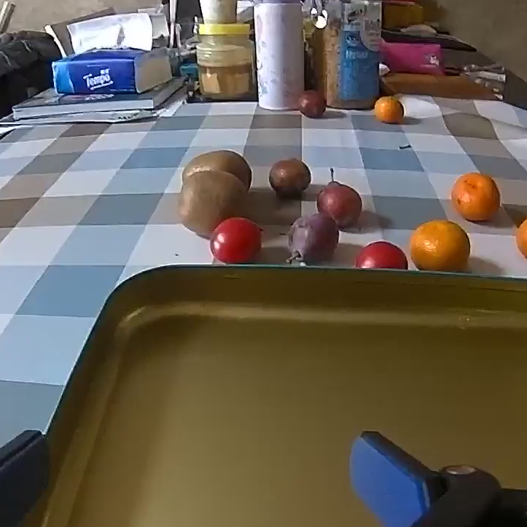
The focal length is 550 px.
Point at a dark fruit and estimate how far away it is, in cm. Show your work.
Pixel: (315, 232)
Opposite edges: (288, 238), (338, 238)
Size in pixels = 338 - 288 = 50 px
Actual size ~ 3.6 cm
Distance from the camera = focal length * actual size / size in pixels = 550 * 3.6 / 50 = 39.6 cm
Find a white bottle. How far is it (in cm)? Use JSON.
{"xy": [278, 16], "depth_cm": 62.8}
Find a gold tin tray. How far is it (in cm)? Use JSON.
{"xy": [218, 401], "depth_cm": 28.3}
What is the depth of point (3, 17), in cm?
174.4
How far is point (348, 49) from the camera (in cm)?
64.0
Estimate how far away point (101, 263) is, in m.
0.410
